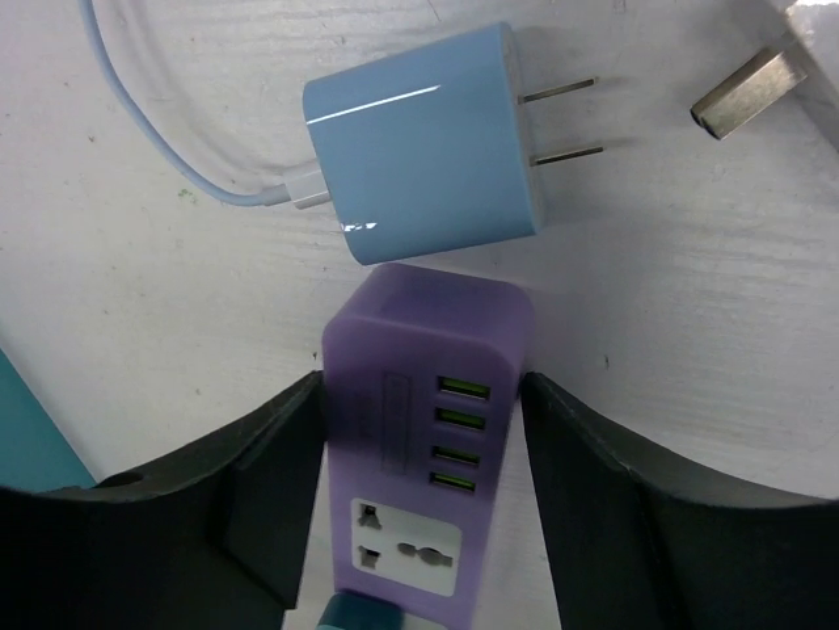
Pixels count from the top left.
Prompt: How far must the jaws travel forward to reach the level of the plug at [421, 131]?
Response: Approx. 9 mm.

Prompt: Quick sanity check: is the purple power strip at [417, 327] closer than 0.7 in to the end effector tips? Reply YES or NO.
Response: NO.

